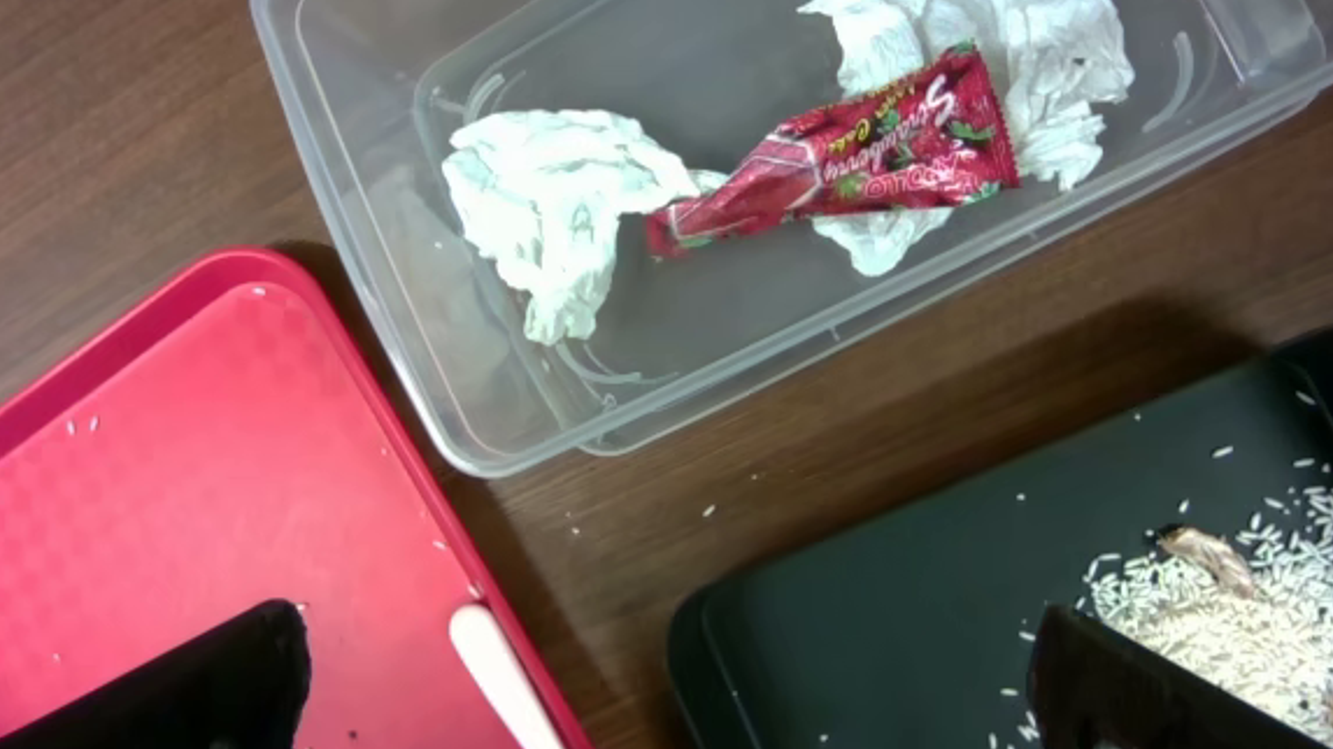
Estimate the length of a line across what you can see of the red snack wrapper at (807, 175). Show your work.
Real span ≈ 13.3 cm
Opposite edges: (648, 229), (999, 112)
Span in pixels = sqrt((999 - 648)^2 + (229 - 112)^2) = 370 px
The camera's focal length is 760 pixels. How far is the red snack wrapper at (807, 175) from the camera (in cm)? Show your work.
Distance = focal length * real span / span in pixels = 760 * 13.3 / 370 = 27.3 cm
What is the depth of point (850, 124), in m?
0.28
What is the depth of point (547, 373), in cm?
31.4
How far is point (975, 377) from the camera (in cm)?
29.6
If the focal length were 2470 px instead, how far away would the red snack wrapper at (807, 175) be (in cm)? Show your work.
Distance = focal length * real span / span in pixels = 2470 * 13.3 / 370 = 88.8 cm
